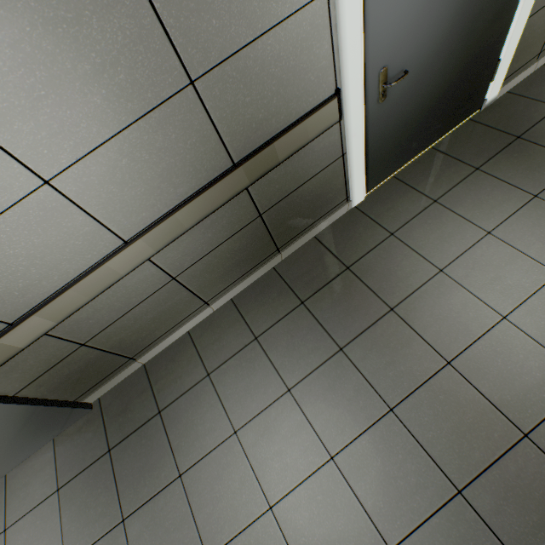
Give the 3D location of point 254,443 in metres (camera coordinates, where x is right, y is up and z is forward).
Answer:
(-0.13, -1.22, 1.95)

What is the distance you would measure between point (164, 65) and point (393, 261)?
2023 millimetres

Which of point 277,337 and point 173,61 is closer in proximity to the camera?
point 173,61

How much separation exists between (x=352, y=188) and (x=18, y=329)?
2.63 m

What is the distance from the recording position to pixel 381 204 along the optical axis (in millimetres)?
2594

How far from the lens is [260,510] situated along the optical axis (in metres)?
1.76

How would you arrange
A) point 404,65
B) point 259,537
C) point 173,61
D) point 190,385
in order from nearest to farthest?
point 173,61, point 259,537, point 404,65, point 190,385

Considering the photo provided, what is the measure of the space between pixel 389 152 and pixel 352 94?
819 millimetres

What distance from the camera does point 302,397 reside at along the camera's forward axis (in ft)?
6.57

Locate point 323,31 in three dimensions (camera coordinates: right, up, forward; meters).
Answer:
(0.27, 1.29, 1.46)

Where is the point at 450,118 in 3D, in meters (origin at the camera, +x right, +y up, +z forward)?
(1.68, 1.46, 2.59)

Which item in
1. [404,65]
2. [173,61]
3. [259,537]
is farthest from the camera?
[404,65]

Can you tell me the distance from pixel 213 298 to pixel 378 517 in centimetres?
188

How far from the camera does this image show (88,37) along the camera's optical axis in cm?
102

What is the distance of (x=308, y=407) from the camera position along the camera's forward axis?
1959mm

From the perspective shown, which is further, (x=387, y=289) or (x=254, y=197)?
(x=387, y=289)

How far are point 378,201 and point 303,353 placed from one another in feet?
5.27

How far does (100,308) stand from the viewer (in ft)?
6.16

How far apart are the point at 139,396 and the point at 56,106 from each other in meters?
2.20

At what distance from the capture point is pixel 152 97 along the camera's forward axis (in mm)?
1248

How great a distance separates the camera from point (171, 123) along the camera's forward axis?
1360 millimetres

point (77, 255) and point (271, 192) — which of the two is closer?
point (77, 255)

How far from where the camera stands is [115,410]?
94.2 inches
